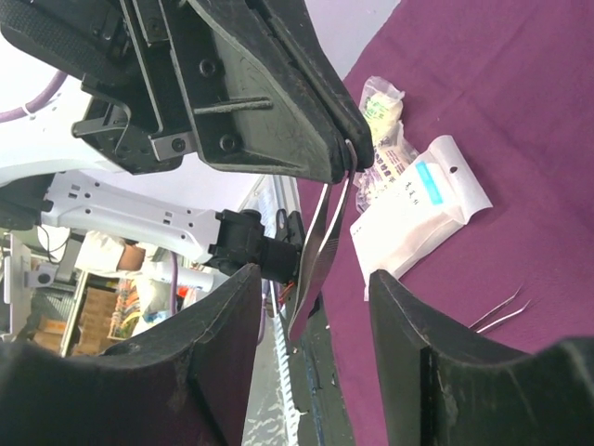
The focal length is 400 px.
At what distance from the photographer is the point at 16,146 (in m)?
0.343

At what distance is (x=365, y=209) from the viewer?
1.578ft

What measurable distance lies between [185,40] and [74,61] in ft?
0.333

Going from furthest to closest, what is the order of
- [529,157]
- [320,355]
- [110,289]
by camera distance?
[110,289], [320,355], [529,157]

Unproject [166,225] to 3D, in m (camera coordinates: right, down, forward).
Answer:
(-0.161, 0.003, 0.511)

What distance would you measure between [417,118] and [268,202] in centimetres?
39.0

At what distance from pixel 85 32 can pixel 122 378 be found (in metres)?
0.218

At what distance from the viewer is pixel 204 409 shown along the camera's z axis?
75 mm

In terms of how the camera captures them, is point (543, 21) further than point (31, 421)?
Yes

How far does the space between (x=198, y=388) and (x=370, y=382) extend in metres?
0.384

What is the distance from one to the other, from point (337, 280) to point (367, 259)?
102mm

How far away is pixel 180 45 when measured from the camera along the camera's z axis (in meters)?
0.154

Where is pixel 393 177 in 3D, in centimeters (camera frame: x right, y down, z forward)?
(11.0, -5.1, 45.1)

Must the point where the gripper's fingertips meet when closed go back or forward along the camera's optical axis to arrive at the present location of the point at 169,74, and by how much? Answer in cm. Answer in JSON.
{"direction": "forward", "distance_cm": 2.4}

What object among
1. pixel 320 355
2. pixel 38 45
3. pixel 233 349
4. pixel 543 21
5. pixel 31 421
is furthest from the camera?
pixel 320 355

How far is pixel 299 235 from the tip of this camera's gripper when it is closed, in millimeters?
496

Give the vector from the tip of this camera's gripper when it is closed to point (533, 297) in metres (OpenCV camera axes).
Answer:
(0.177, 0.038, 0.148)

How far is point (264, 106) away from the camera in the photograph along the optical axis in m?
0.137

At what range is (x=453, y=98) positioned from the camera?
17.37 inches

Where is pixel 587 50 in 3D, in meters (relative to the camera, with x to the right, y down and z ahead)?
(0.244, -0.144, 0.319)

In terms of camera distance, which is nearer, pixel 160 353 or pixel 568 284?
pixel 160 353

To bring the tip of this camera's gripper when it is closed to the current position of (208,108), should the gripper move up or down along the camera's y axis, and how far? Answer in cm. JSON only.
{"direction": "up", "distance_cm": 6.4}

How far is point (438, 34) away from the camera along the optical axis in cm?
50.2

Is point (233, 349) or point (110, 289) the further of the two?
point (110, 289)

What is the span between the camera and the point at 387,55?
59.5cm

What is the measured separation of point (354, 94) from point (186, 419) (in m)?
0.643

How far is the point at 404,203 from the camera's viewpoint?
15.82 inches
